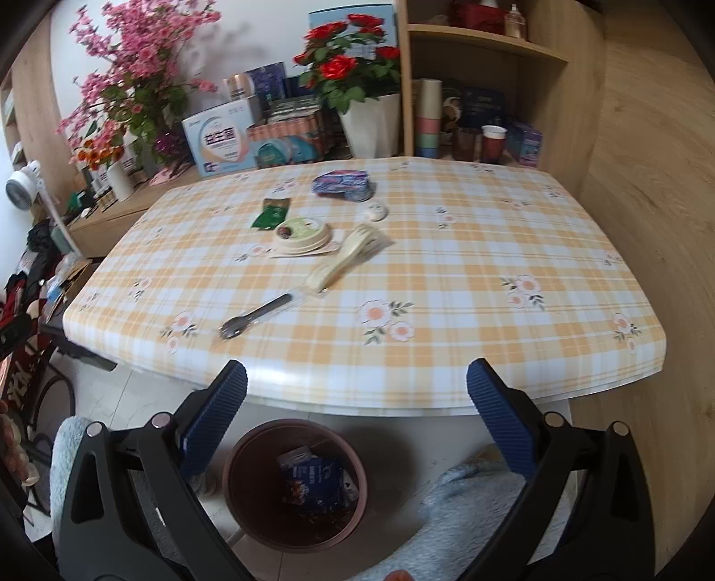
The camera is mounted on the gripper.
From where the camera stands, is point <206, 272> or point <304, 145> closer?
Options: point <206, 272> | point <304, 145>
point <206, 272>
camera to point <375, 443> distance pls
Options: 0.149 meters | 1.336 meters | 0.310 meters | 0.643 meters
0.643 meters
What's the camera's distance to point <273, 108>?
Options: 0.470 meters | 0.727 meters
0.727 meters
